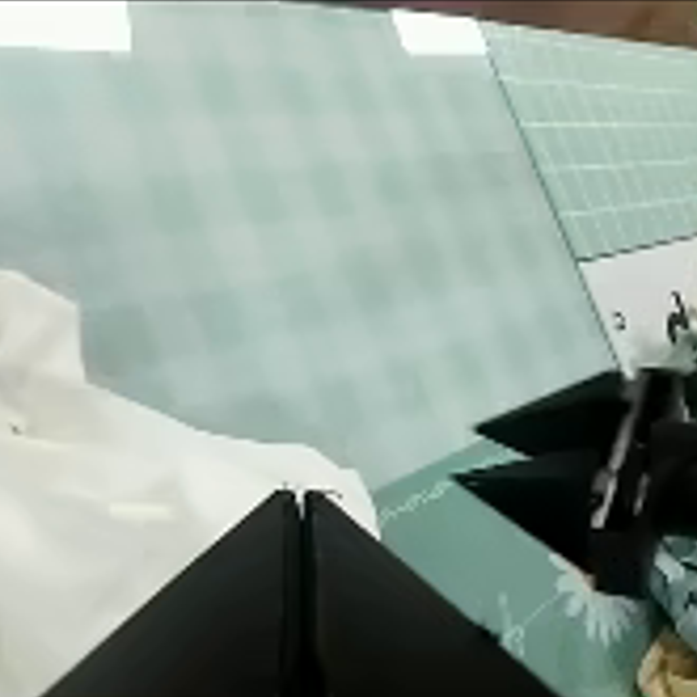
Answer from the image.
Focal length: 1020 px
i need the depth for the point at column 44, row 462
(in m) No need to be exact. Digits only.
0.47
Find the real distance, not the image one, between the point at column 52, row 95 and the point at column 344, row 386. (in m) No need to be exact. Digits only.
0.26
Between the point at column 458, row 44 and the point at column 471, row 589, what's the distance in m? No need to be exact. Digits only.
0.54
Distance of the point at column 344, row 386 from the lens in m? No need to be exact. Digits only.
0.70
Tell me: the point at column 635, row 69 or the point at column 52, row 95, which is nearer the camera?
point at column 52, row 95
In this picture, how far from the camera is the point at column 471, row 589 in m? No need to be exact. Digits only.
0.72
